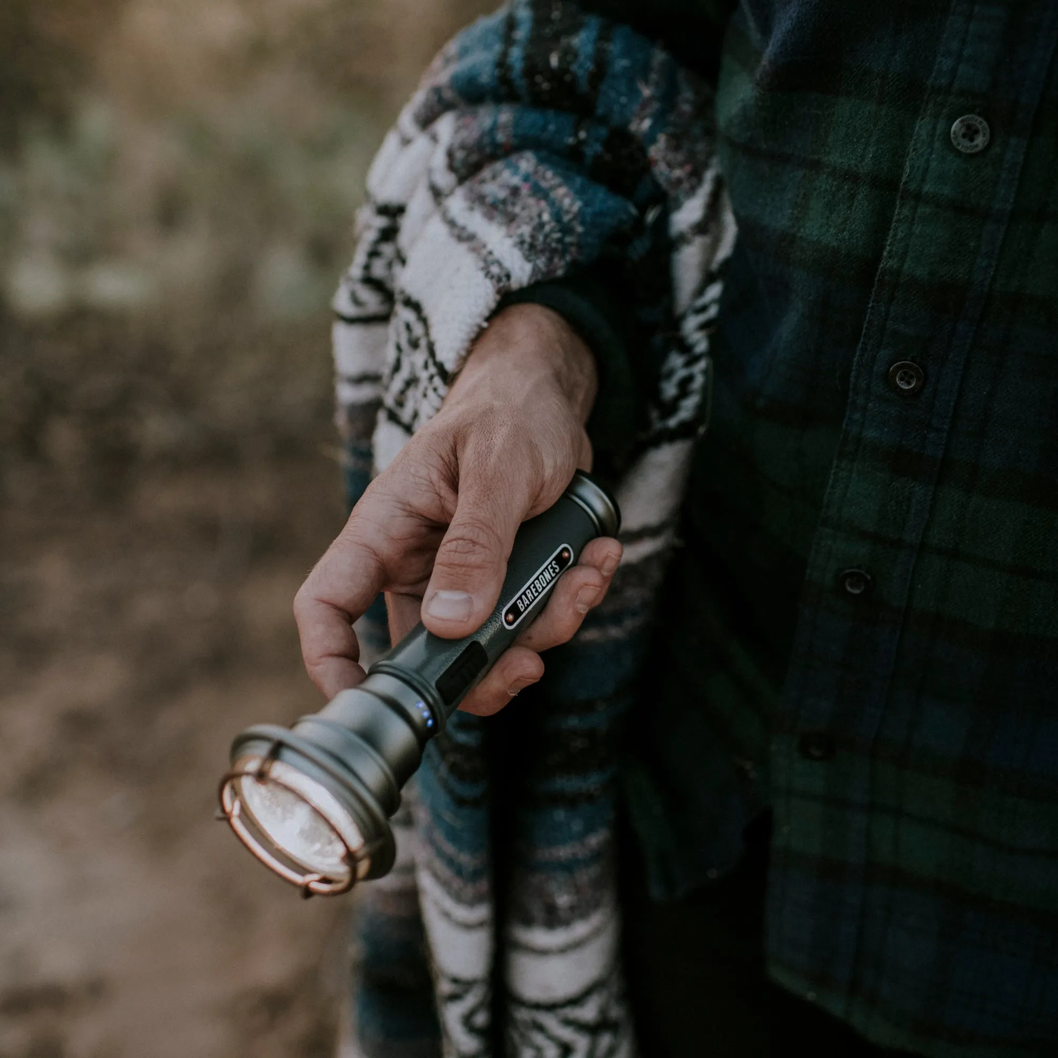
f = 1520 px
[request] Need the glass lens at (294, 826)'s length. Roughly is fine.
[reply] around 5 cm
